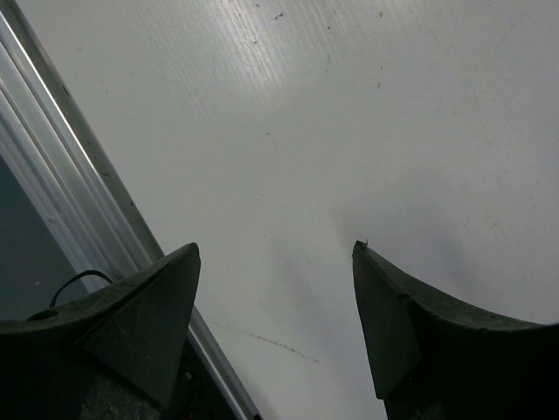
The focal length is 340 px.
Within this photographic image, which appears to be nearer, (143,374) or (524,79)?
(143,374)

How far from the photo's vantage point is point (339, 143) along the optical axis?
0.760 ft

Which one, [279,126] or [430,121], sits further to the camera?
[279,126]

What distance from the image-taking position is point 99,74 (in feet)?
0.88

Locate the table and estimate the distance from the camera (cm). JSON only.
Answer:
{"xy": [348, 106], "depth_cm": 22.3}

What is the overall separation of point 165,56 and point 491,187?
0.24 meters

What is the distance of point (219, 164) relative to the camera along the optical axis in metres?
0.26

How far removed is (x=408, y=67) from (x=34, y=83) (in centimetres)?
29.5

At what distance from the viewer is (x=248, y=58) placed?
9.11 inches

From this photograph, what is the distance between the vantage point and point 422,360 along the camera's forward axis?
0.233 ft

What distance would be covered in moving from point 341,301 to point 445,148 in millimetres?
135

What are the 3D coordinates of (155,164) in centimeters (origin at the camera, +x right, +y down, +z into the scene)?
(-10.7, -3.5, 27.7)

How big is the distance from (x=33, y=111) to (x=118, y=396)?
0.999ft

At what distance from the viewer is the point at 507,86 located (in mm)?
196

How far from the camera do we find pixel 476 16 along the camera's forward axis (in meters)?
0.19

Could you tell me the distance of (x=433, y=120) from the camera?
211 mm

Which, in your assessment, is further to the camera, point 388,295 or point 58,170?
point 58,170

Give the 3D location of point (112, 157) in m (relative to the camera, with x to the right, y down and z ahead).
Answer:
(-0.147, -0.042, 0.287)
